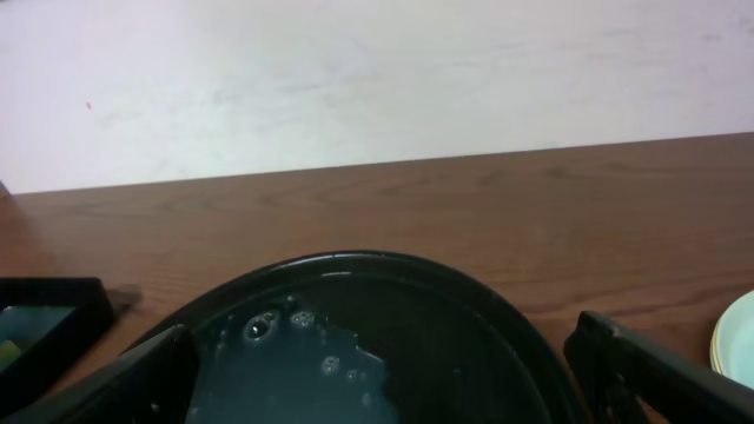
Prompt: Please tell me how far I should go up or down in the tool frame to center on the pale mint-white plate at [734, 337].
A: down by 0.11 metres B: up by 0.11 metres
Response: A

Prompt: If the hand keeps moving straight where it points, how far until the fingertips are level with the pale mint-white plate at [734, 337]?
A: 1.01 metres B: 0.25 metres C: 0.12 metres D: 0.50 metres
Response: C

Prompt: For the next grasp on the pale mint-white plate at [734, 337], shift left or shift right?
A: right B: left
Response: A

